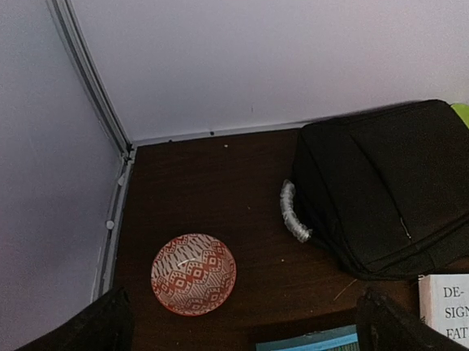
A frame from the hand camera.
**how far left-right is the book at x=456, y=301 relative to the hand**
right: 304 mm

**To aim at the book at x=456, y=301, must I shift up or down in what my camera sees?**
down

